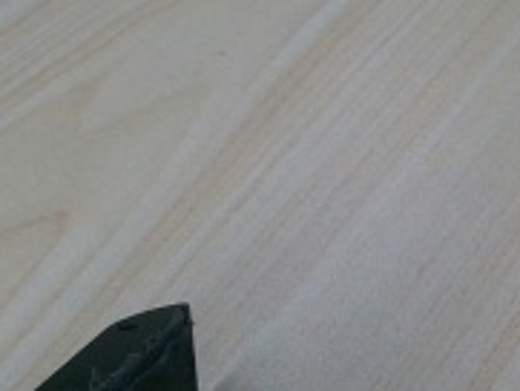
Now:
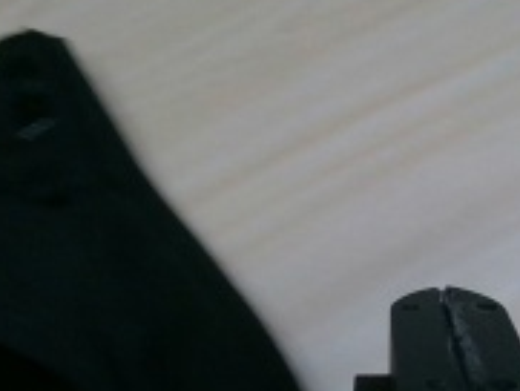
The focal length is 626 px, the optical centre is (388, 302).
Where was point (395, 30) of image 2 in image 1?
out of view
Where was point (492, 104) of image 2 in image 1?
out of view
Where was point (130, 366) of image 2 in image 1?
out of view
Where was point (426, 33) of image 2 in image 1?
out of view
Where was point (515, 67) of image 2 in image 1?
out of view
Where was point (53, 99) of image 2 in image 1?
out of view
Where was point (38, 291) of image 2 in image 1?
out of view
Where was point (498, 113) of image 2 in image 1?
out of view
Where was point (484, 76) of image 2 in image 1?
out of view
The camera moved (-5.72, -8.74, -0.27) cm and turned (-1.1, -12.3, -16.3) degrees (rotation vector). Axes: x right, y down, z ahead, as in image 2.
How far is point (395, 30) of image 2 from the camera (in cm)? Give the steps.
Match in image 1: out of view, so can't triangulate
Depth ≈ 21.5 cm
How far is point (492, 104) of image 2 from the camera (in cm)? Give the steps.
Match in image 1: out of view, so can't triangulate
Depth ≈ 19.7 cm
